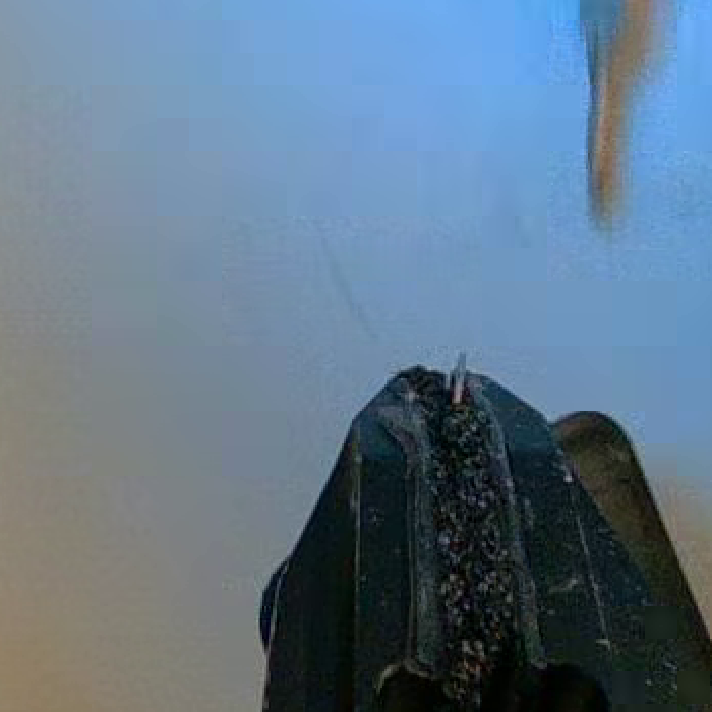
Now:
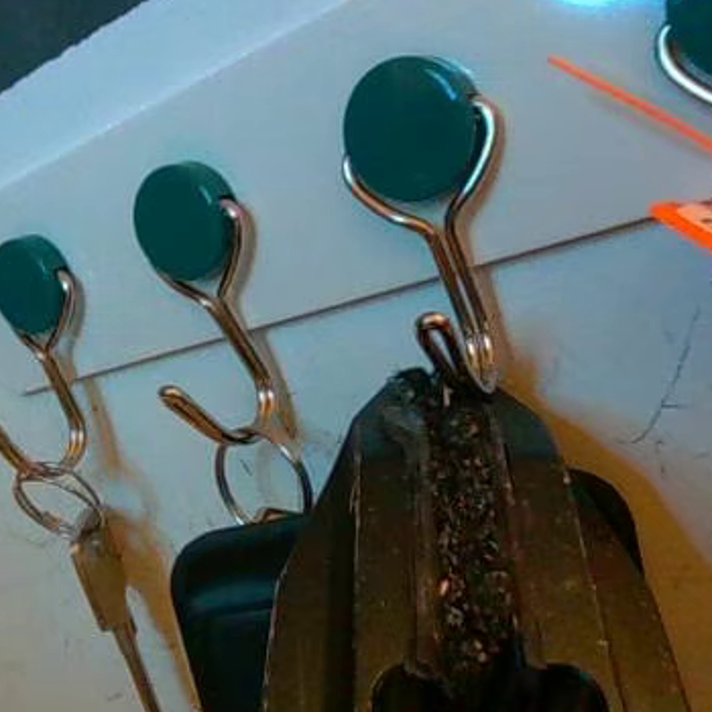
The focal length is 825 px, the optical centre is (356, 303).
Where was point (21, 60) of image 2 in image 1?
out of view
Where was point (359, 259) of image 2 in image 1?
out of view
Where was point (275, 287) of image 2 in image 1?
out of view
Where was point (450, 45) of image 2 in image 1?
out of view
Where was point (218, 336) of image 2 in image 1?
out of view
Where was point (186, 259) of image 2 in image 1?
out of view
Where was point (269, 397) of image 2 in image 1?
out of view
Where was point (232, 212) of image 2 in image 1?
out of view
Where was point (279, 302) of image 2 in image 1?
out of view
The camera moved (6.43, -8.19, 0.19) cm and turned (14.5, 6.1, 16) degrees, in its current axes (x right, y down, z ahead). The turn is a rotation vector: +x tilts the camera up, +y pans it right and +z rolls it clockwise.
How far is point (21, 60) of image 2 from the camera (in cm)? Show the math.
Same point in image 1: out of view, so can't triangulate
Estimated depth ≈ 14.6 cm
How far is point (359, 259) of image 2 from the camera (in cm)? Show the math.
Same point in image 1: out of view, so can't triangulate
Estimated depth ≈ 11.6 cm
